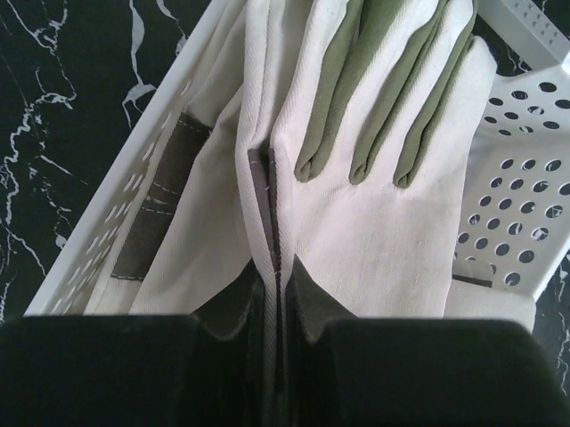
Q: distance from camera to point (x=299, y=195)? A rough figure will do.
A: 142 millimetres
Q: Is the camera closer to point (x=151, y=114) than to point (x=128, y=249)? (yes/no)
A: Yes
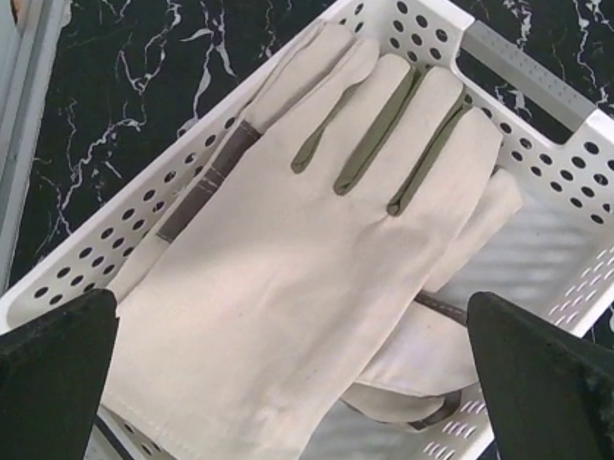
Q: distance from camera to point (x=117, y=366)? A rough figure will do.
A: 279 millimetres
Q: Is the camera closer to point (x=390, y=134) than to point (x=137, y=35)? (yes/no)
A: Yes
